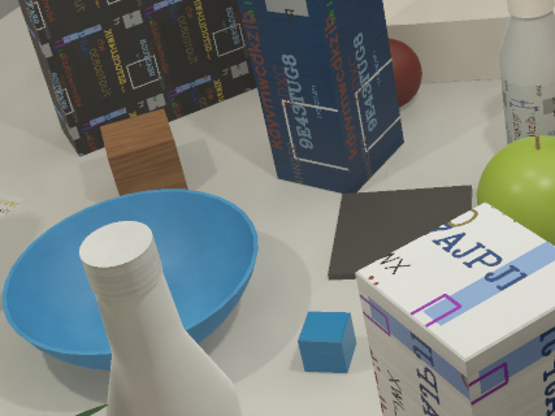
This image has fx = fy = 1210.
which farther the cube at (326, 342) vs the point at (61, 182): the point at (61, 182)
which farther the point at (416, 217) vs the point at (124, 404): the point at (416, 217)
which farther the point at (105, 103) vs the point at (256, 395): the point at (105, 103)
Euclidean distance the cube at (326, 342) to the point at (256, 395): 55 millimeters
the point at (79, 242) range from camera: 843 millimeters
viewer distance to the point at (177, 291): 824 millimeters
